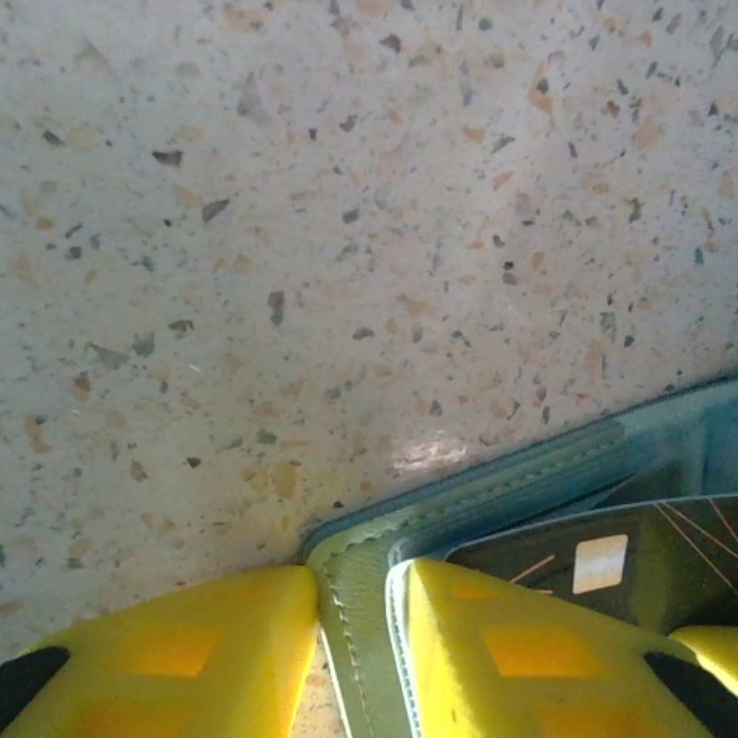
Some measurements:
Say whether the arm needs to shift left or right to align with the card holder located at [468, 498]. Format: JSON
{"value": "right"}

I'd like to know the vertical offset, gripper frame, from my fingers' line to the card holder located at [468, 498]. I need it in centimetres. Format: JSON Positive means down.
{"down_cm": -1}

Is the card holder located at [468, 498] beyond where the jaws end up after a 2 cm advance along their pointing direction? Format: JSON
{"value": false}

